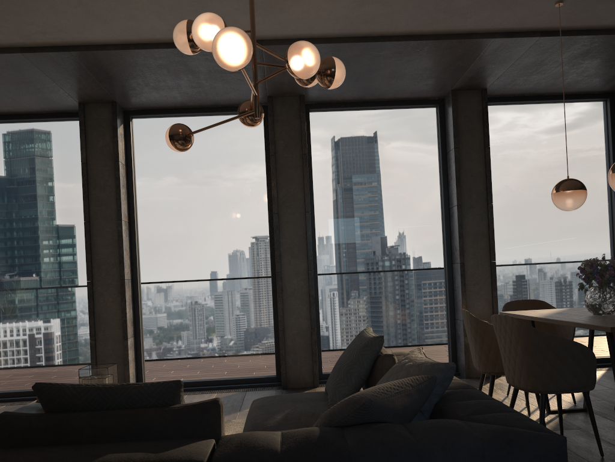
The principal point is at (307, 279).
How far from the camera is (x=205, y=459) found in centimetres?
161

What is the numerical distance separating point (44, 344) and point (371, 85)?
170 inches

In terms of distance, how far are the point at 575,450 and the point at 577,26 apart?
334 centimetres

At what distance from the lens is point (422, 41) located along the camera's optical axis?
434 cm

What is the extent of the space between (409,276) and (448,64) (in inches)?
85.0

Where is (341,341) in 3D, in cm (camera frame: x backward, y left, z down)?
(-576, -37, 68)

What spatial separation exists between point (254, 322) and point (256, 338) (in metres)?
0.18

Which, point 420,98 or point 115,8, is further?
point 420,98

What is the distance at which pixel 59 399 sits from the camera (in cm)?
186

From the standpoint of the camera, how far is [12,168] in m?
5.62

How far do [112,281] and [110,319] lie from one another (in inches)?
15.4

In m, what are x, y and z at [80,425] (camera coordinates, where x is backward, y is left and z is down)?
(-1.80, 0.77, 0.49)

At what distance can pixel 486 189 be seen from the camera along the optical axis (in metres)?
5.56

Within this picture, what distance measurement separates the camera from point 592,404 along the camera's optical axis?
4.23 meters

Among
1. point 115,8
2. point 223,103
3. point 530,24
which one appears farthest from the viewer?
point 223,103

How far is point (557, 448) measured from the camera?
163cm

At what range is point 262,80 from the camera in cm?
305

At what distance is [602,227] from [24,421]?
598 centimetres

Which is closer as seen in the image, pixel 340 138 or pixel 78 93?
pixel 78 93

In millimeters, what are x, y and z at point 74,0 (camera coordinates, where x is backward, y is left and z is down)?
(-3574, 1572, -1876)

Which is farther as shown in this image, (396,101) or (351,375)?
(396,101)

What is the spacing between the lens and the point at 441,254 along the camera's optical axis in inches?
229

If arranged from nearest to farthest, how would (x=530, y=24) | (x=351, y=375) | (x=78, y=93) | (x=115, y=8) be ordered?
(x=351, y=375) → (x=115, y=8) → (x=530, y=24) → (x=78, y=93)
